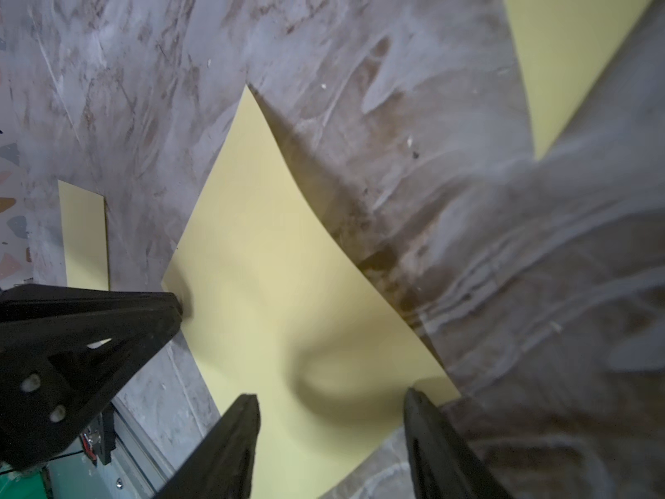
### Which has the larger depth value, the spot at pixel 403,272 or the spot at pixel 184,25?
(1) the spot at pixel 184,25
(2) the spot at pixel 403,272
1

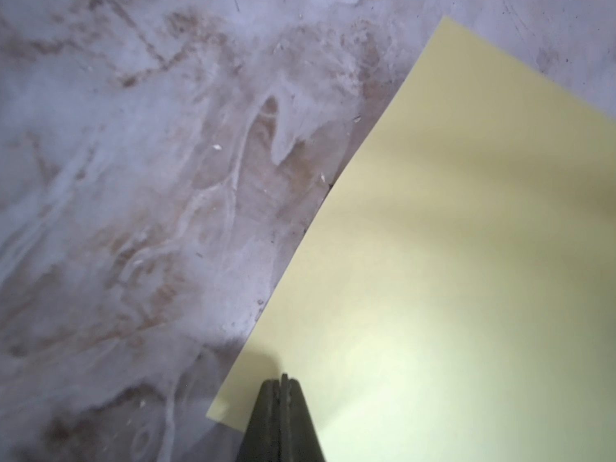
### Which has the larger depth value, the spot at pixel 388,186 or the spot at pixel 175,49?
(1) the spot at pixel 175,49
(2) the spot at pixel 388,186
2

